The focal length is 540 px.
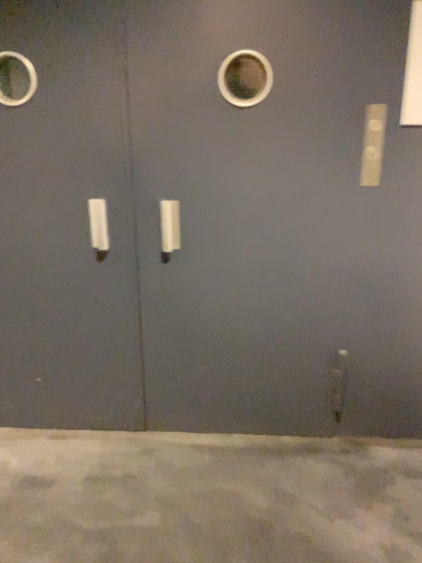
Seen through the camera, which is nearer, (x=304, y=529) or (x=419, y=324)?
(x=304, y=529)

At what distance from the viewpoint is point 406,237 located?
2183mm

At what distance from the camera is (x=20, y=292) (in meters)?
2.34

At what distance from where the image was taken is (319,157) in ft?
6.85

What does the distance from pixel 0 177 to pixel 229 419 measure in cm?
147

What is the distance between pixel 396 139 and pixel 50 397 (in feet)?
6.17

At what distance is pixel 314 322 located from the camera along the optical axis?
7.63 feet

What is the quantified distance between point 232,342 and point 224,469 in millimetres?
539

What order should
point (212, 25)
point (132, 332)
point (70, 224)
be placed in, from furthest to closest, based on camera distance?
point (132, 332) > point (70, 224) > point (212, 25)

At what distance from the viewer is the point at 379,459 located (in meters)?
2.33

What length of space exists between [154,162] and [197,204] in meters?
0.24

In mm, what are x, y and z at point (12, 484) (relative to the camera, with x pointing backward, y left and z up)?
(-2177, 809, -828)

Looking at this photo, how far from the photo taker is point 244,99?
6.66 feet

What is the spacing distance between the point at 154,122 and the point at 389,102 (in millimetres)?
889

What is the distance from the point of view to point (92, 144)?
82.9 inches

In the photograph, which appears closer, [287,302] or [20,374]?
[287,302]

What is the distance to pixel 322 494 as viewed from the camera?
2125mm

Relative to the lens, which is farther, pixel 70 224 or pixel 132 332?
pixel 132 332

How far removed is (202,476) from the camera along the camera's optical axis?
2.22 m

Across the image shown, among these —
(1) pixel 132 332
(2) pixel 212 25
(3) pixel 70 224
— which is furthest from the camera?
(1) pixel 132 332

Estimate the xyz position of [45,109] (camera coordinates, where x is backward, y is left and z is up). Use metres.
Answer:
(-2.07, 0.64, 0.66)

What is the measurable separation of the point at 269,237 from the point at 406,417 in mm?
1079

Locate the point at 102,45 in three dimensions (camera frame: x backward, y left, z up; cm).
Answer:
(-198, 40, 87)
